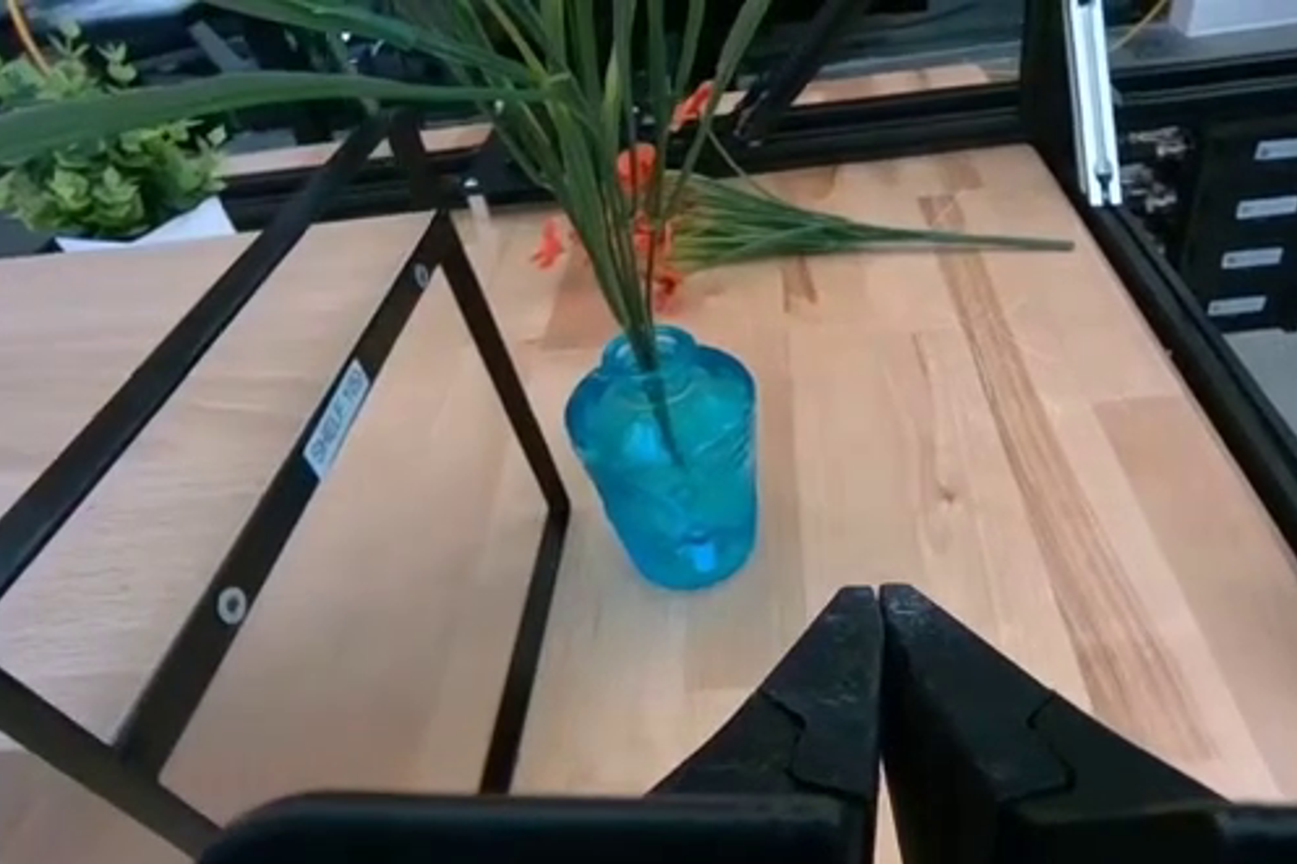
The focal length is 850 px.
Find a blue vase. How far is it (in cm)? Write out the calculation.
Pixel: (674, 484)
Edges: (599, 492), (752, 419)
Size in the image = √((752 - 599)² + (492 - 419)²) = 170 px
True size ≈ 6.3 cm
Distance = focal length · true size / size in the image = 850 · 6.3 / 170 = 31.5 cm
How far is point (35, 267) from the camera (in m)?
0.284
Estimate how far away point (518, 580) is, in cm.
36.1
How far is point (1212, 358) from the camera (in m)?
0.417
